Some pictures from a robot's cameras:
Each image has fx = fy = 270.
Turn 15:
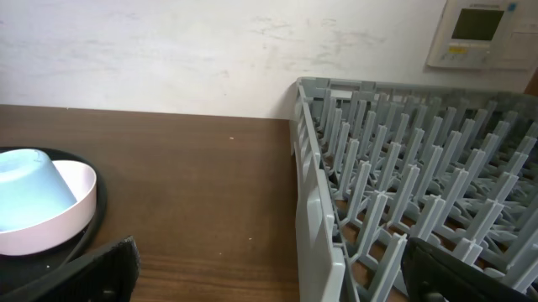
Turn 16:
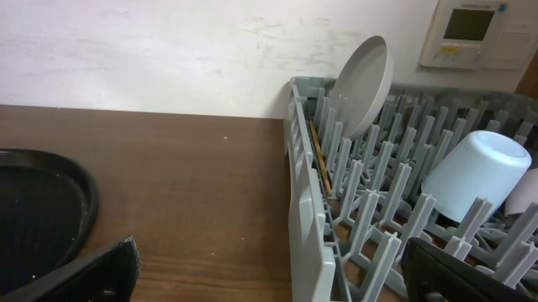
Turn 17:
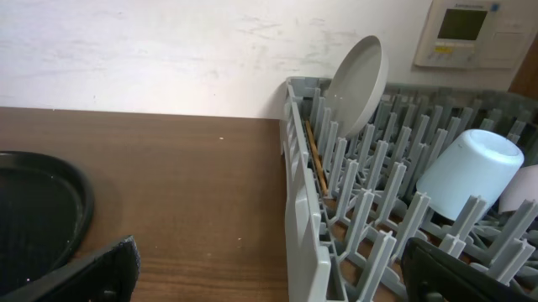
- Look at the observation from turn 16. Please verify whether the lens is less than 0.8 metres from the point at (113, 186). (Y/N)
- Y
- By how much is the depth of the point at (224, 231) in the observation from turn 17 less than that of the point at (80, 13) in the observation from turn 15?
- 0.195 metres
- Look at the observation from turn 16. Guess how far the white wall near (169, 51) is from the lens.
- 0.551 metres
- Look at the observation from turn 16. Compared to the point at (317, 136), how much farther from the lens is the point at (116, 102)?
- 0.099 metres
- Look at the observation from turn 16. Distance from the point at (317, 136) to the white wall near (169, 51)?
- 0.345 metres
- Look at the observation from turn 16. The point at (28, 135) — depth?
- 0.494 metres
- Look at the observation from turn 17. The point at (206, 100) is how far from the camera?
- 0.601 metres
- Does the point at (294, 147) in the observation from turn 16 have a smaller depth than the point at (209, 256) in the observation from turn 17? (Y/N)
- N
